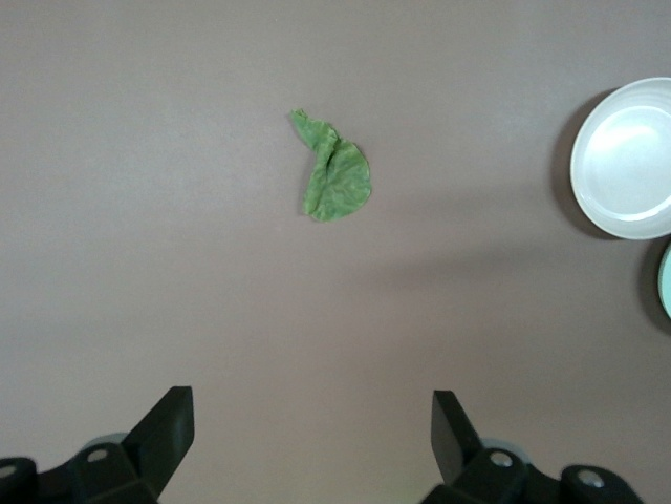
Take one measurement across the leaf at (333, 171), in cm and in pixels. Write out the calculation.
True size ≈ 12.2 cm
Endpoints: (327, 122), (339, 217)
Size in the image = sqrt((339 - 327)^2 + (217 - 122)^2) = 96 px
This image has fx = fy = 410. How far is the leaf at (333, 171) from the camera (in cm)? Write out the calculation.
Distance from the camera = focal length * true size / size in the image = 410 * 12.2 / 96 = 52.1 cm
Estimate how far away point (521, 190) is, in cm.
54.0
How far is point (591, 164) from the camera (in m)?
0.521
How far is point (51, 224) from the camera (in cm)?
54.2
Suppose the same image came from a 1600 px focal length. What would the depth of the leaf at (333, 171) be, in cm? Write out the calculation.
Distance from the camera = focal length * true size / size in the image = 1600 * 12.2 / 96 = 203.3 cm
